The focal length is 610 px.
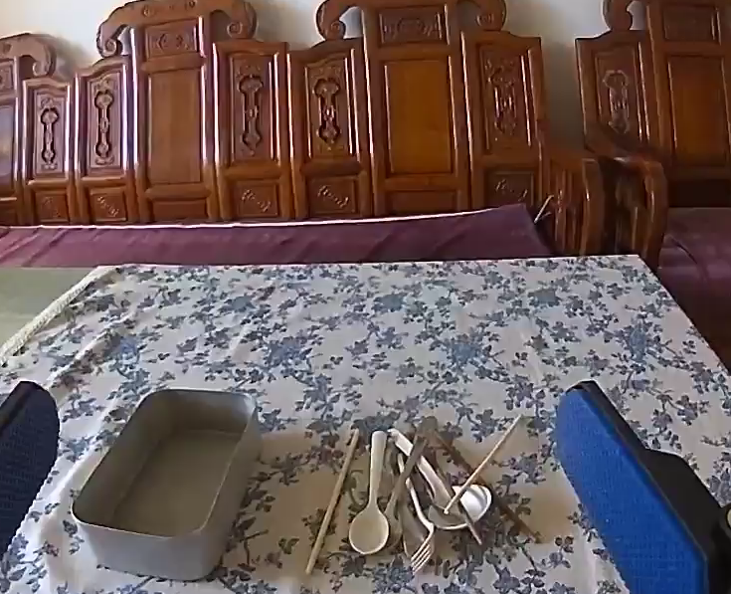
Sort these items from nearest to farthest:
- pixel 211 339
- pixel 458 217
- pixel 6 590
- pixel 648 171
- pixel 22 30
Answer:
pixel 6 590, pixel 211 339, pixel 648 171, pixel 458 217, pixel 22 30

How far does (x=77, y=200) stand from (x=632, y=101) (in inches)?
66.83

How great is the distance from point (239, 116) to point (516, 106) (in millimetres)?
779

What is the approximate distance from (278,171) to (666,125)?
110.8 cm

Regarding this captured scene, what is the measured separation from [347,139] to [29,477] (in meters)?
1.609

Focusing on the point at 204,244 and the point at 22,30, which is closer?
the point at 204,244

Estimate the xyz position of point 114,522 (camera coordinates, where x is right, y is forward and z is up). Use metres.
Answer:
(-0.224, 0.506, -0.215)

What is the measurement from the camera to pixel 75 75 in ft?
5.597

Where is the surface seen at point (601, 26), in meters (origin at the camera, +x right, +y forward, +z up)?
(0.688, 1.527, 0.741)

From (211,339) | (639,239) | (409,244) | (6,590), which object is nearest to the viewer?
(6,590)

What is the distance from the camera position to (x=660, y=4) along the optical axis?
1433mm

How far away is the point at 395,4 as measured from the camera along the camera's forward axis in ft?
5.037

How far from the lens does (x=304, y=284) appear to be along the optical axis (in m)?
0.992

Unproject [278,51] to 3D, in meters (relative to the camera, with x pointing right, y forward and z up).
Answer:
(-0.238, 1.615, 0.689)

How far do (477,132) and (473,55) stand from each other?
21.3 centimetres

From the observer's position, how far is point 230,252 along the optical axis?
1465mm

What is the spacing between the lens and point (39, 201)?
1.800 m

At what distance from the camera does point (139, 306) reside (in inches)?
36.83

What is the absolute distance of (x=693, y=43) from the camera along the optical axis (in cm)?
144.8

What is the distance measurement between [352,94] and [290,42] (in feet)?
0.837

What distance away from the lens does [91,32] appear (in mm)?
1694

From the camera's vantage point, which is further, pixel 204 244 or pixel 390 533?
pixel 204 244

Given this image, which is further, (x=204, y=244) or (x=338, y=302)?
(x=204, y=244)
